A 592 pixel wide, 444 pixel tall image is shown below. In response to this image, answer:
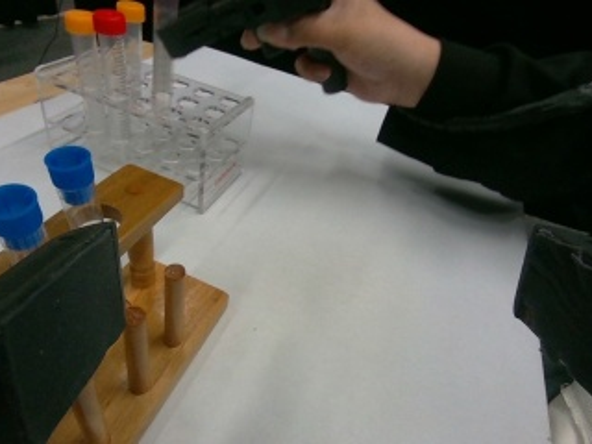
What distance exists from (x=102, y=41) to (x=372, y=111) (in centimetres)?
35.8

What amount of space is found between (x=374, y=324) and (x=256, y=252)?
3.92 inches

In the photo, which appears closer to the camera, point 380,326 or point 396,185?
point 380,326

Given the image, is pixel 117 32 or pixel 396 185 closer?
pixel 117 32

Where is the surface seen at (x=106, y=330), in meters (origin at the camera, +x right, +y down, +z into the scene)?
(-0.037, 0.021, 0.077)

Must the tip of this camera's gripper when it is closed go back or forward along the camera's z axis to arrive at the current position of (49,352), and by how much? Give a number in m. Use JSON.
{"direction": "back", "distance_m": 0.054}

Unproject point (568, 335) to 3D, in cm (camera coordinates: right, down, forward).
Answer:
(5.1, 2.1, 7.6)

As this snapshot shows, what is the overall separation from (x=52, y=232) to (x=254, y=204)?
19.3 cm

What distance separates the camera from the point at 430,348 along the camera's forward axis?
0.267 m

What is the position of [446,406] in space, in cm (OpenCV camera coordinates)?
(8.8, 10.8, 23.7)

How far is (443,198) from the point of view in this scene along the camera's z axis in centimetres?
40.9

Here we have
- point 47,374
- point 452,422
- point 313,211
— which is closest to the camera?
point 47,374

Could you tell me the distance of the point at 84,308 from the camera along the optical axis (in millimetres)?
69

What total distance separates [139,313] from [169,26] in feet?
0.691

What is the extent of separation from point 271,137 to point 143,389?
30.7 cm

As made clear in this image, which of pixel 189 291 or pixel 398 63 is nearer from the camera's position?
pixel 189 291

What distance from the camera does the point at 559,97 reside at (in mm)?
301

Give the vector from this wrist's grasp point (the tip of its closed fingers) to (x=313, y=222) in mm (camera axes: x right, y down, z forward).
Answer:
(9, -7, 228)

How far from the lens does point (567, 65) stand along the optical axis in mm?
318

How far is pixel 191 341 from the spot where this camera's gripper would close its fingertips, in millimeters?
137

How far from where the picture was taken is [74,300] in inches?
2.59

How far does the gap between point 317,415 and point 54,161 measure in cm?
17.8

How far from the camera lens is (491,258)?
1.152ft

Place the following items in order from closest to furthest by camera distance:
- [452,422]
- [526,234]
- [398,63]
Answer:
1. [452,422]
2. [398,63]
3. [526,234]

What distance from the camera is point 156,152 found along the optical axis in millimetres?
314

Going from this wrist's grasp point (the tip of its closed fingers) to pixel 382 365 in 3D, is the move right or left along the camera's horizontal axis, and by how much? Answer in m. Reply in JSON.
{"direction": "right", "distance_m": 0.048}

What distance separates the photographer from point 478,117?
324 mm
